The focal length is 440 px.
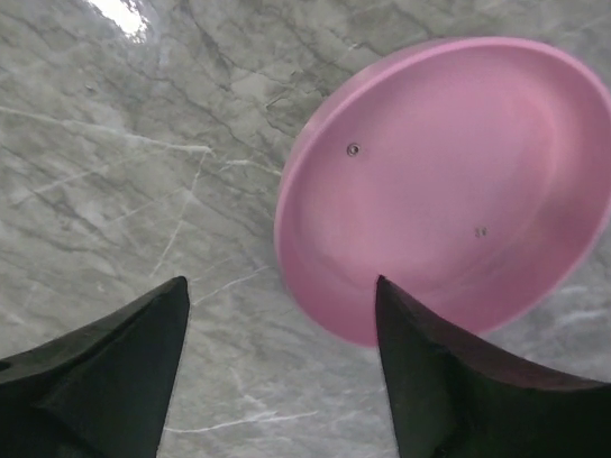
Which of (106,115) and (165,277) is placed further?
(165,277)

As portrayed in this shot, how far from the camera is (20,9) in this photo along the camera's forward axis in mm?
143

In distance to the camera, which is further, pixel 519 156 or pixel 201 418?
pixel 201 418

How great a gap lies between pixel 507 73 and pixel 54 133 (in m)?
0.158

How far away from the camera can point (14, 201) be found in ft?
0.585

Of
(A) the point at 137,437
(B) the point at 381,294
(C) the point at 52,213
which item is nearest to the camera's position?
(A) the point at 137,437

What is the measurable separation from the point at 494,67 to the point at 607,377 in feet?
0.560

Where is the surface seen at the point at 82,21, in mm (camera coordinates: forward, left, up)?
(144, 74, 69)

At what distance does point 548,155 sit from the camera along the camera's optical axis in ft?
0.501

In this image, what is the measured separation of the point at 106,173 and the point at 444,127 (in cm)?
12.7

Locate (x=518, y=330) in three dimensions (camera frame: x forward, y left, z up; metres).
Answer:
(0.201, -0.097, -0.046)

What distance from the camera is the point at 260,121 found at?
159 millimetres

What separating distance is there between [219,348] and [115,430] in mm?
126

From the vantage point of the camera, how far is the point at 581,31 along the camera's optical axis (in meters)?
0.141

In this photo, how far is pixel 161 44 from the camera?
14.7 cm

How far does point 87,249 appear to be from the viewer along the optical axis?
0.189 meters

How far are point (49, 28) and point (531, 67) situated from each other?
15.3 centimetres

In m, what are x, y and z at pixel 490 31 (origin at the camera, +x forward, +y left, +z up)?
(0.142, -0.059, 0.063)

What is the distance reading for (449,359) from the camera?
0.081 metres

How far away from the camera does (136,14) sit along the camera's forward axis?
0.468 ft

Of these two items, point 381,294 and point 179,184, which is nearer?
point 381,294

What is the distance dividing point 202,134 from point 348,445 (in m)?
0.189

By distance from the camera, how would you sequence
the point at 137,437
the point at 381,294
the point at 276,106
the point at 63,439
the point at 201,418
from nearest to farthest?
the point at 63,439
the point at 137,437
the point at 381,294
the point at 276,106
the point at 201,418
